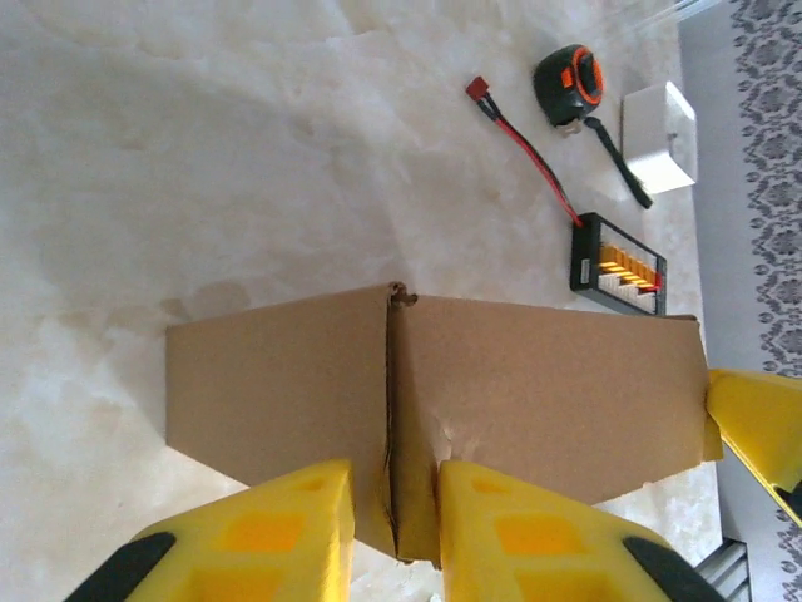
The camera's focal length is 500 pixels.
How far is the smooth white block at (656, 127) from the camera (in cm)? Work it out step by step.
Actual size ≈ 10.5 cm
Edge pixels: (645, 87), (674, 189)
Size in pixels = √((674 - 645)² + (189 - 87)²) = 106 px
Depth = focal length · actual size / size in pixels = 500 · 10.5 / 106 = 49.5 cm
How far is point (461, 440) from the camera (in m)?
0.100
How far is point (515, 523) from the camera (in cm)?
7.0
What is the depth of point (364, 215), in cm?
27.8
